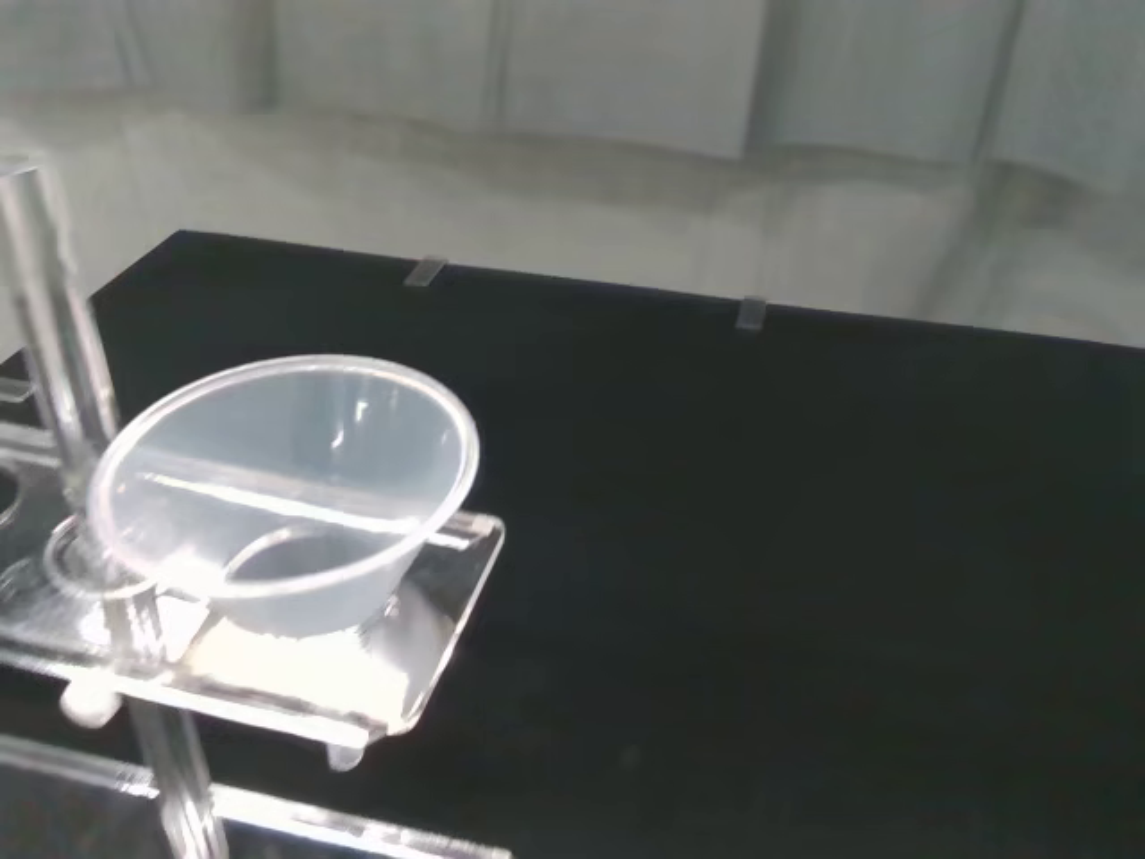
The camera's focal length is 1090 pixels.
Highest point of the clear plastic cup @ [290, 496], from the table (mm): 223
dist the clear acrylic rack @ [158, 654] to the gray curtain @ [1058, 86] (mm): 926
